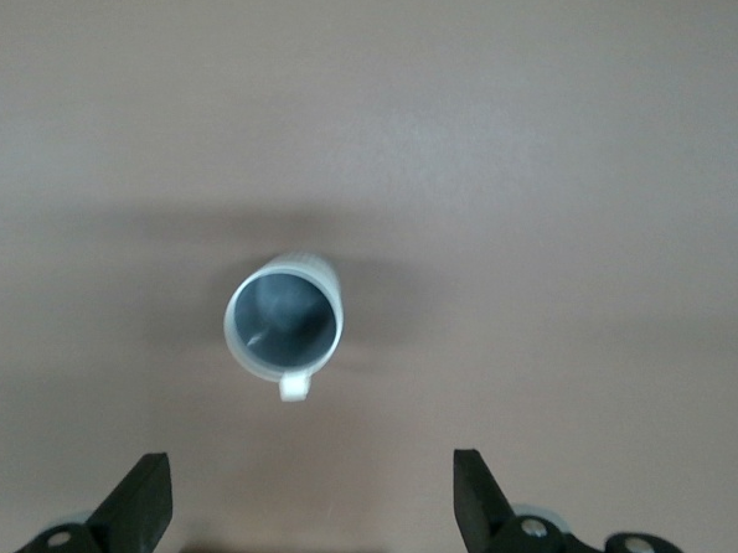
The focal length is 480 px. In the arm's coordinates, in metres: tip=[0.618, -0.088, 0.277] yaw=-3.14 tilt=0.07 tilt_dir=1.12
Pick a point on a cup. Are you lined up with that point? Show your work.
Cup: at (284, 314)
Going straight down, the gripper lands at: (335, 319)
Gap right in the picture ≈ -0.048 m
Gap up in the picture ≈ -0.015 m
Picture right, in the arm's axes = (cos(yaw), sin(yaw)) = (cos(-3.14), sin(-3.14)) = (-1.000, -0.002)
Picture up, in the arm's axes = (-sin(yaw), cos(yaw)) = (0.002, -1.000)
Move = gap right × picture right + gap up × picture up = -0.048 × (-1.000, -0.002) + (-0.015) × (0.002, -1.000) = (0.048, 0.015) m
Target = tip + move = (0.618, -0.088) + (0.048, 0.015) = (0.666, -0.073) m
Length of the move = √(0.048² + 0.015²) = 0.050 m
Lined up (within 0.02 m)? 0.050 ≥ 0.02, so no
